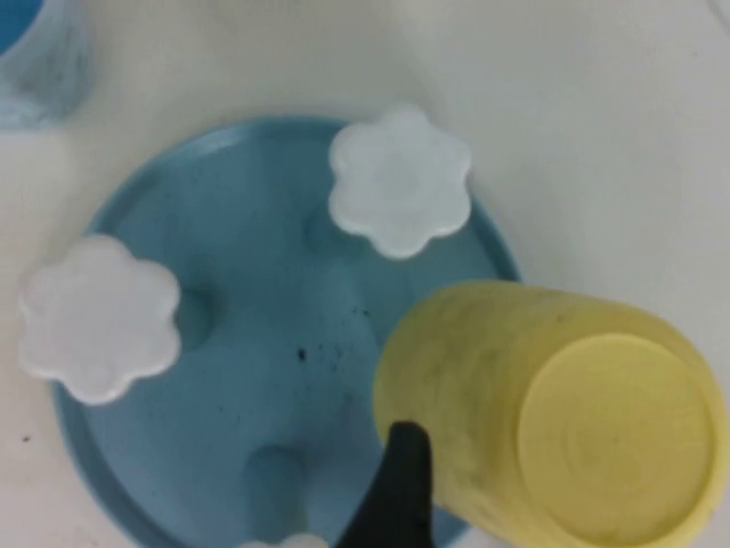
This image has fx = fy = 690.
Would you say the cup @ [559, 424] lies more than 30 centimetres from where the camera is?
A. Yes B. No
B

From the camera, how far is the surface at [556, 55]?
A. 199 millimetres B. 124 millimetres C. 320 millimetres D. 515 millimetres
C

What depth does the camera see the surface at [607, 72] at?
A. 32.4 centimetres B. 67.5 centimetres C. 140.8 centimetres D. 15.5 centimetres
A

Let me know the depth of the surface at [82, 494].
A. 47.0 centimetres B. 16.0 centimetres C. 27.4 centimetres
C

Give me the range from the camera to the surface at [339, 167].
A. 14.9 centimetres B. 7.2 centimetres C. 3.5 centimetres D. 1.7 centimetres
A

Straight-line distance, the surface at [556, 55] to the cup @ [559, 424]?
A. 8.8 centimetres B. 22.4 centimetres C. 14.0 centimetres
B

